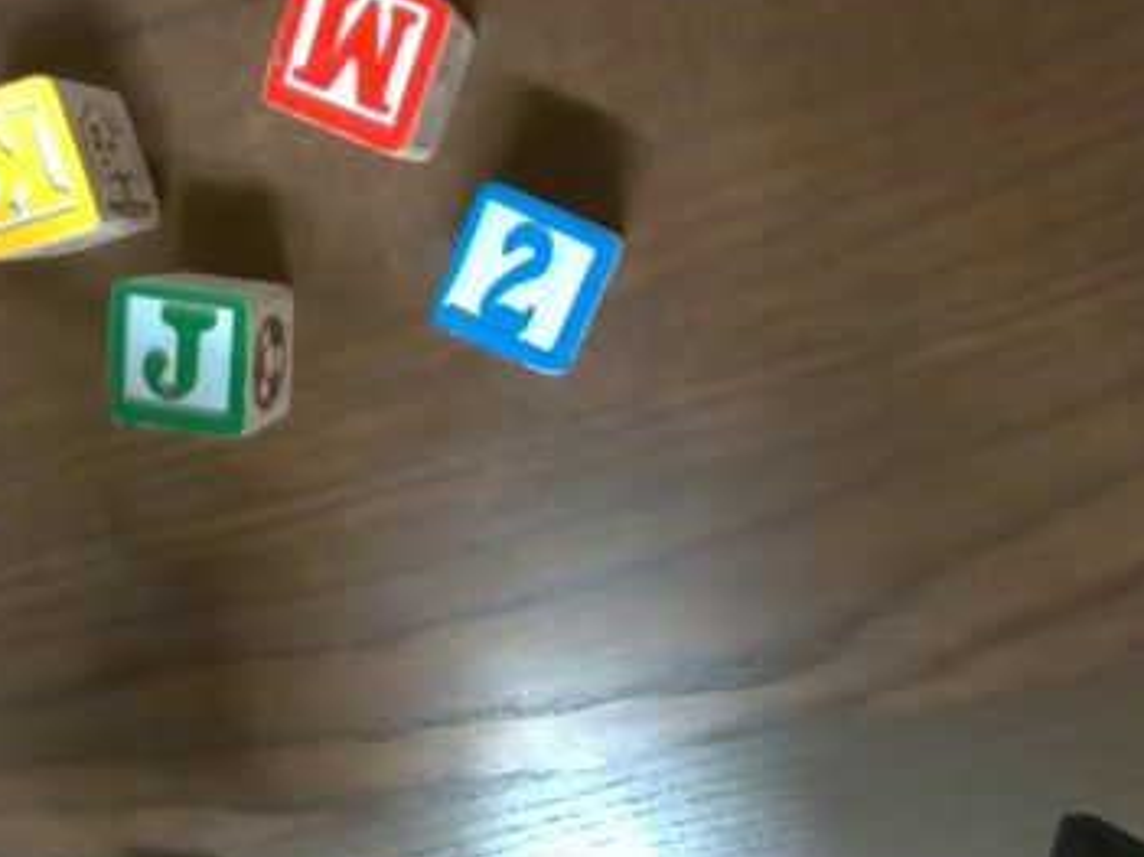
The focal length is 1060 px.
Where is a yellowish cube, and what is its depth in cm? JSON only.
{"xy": [37, 145], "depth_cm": 21.0}
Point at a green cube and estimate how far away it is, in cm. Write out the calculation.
Pixel: (203, 330)
Endpoints: (109, 355), (291, 355)
Apparent span = 291 - 109 = 182 px
Actual span ≈ 3.8 cm
Distance = focal length * actual span / apparent span = 1060 * 3.8 / 182 = 22.1 cm
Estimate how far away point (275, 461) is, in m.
0.256
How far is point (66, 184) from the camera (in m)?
0.212
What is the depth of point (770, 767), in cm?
26.7
